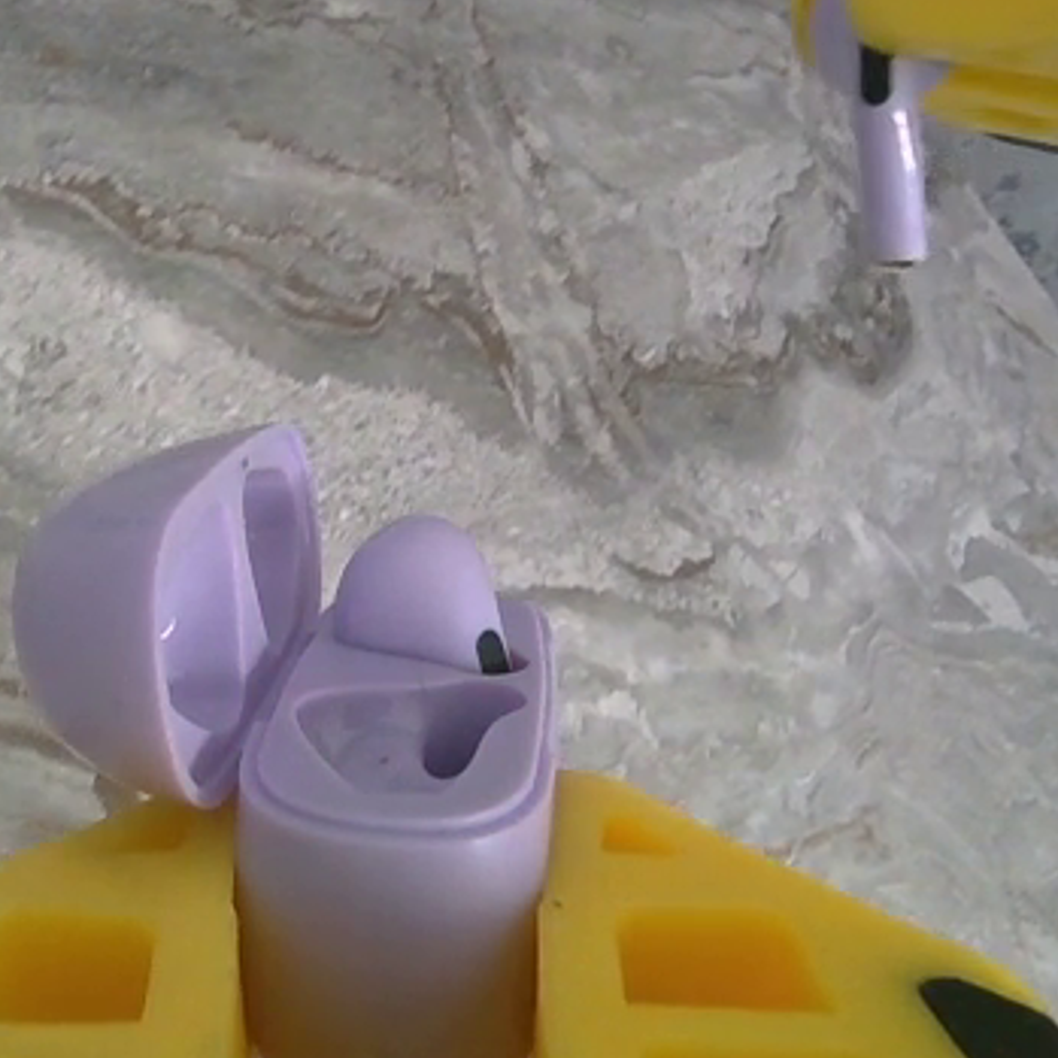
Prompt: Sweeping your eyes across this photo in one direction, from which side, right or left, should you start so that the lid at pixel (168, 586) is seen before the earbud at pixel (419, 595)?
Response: left

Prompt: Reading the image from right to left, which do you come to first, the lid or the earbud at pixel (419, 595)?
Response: the earbud

